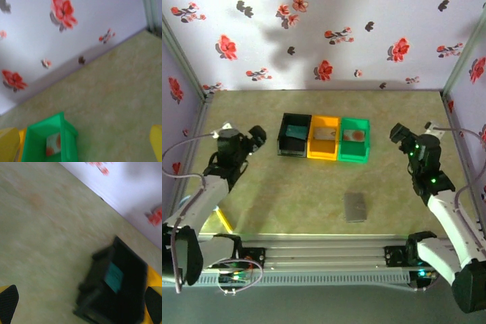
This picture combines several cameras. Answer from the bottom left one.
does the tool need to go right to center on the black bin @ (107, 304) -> yep
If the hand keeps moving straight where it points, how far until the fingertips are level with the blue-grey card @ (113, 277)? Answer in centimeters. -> 18.7
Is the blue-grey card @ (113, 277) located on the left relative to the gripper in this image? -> nope
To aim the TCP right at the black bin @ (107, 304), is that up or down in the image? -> down
